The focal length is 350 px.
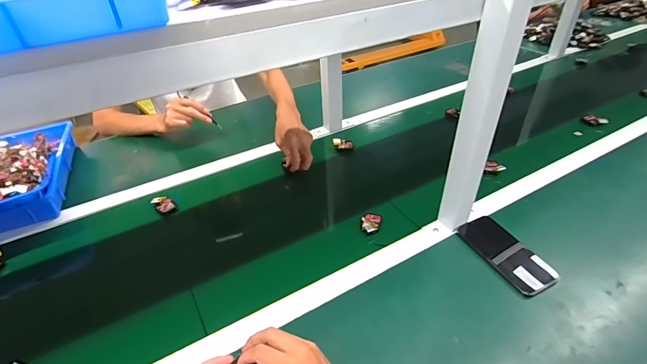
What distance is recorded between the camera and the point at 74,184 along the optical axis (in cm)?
82.2

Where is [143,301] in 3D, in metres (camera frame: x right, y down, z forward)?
(-0.441, 0.293, 0.864)

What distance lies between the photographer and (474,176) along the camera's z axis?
0.578 meters

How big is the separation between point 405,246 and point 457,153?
183mm

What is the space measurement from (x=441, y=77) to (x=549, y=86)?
398 millimetres

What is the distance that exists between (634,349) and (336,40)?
0.551 metres

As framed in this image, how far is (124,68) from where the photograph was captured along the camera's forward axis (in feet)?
0.969

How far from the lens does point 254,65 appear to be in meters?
0.335

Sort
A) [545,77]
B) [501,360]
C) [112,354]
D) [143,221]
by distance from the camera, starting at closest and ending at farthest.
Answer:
[501,360] < [112,354] < [143,221] < [545,77]

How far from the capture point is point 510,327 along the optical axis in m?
0.496

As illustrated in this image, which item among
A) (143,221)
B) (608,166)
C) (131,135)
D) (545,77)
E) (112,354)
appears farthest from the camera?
(545,77)

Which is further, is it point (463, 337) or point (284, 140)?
point (284, 140)

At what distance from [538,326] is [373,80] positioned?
1091mm

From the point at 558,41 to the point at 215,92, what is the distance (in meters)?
1.137

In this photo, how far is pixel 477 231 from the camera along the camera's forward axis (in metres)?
0.625

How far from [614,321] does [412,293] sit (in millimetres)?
273

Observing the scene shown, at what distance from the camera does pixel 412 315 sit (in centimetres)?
52.2

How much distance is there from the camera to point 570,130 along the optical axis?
876 mm

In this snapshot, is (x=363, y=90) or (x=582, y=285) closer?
(x=582, y=285)

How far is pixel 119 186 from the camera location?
0.833 metres

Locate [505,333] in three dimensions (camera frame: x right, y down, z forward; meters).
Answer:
(0.255, 0.212, 0.493)

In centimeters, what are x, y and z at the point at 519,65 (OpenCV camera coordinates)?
(74.7, -44.2, 133.7)
